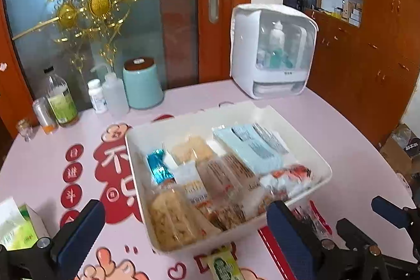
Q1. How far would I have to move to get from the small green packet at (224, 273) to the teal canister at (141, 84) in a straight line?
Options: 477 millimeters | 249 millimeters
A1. 477 millimeters

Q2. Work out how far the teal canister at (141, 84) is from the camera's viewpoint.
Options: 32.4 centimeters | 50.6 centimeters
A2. 50.6 centimeters

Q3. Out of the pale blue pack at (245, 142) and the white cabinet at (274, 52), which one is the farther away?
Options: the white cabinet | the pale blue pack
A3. the white cabinet

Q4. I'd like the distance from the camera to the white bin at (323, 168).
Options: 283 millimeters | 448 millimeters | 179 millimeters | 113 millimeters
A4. 283 millimeters

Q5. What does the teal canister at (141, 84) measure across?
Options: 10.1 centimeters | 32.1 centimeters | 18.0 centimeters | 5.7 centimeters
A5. 10.1 centimeters

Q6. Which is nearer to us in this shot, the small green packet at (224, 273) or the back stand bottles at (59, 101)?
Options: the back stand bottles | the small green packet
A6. the small green packet

